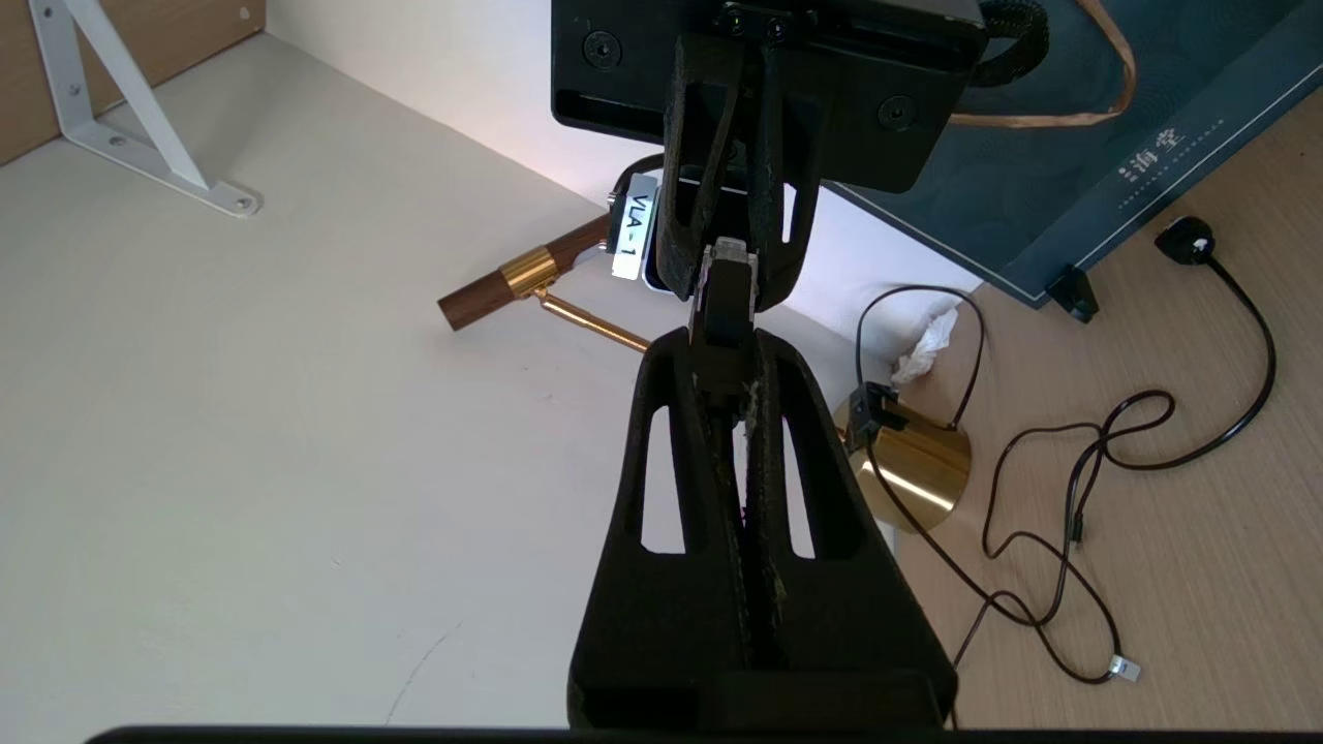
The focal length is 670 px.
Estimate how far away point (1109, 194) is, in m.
0.559
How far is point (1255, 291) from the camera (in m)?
0.441
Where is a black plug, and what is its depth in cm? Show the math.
Position in the image: (1182, 241)
Opposite edges: (1171, 224), (1207, 260)
Apparent span = √((1207 - 1171)² + (260 - 224)²) = 51 px
True span ≈ 3.6 cm
Depth = focal length × true span / apparent span = 670 × 3.6 / 51 = 47.3 cm
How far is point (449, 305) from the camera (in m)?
0.613
